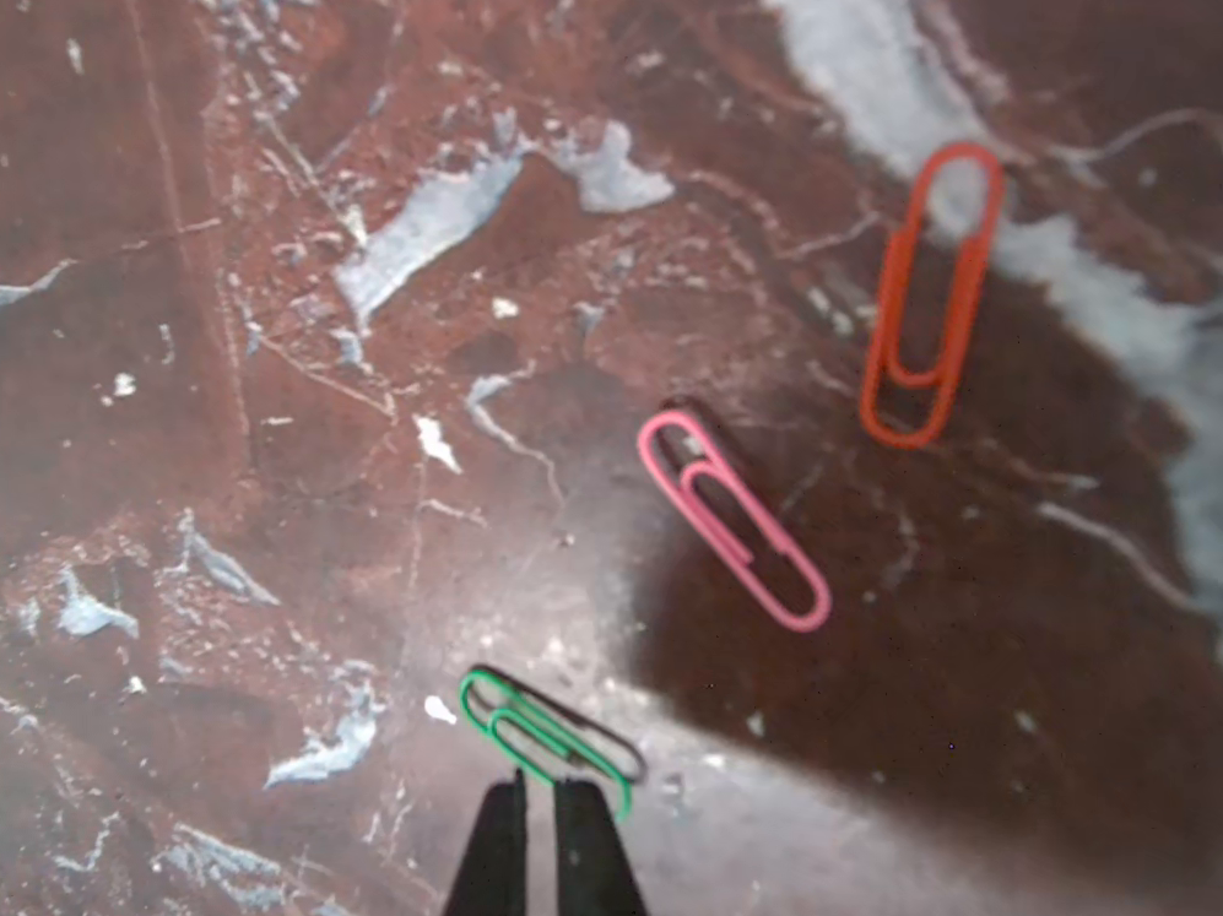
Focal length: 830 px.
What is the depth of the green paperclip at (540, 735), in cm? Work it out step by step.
Physical span ≈ 2.8 cm
Edges: (458, 689), (634, 787)
Apparent span = √((634 − 458)² + (787 − 689)²) = 201 px
Depth = focal length × physical span / apparent span = 830 × 2.8 / 201 = 11.6 cm
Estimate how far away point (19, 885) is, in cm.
21.1
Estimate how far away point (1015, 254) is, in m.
0.077
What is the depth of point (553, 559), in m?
0.110
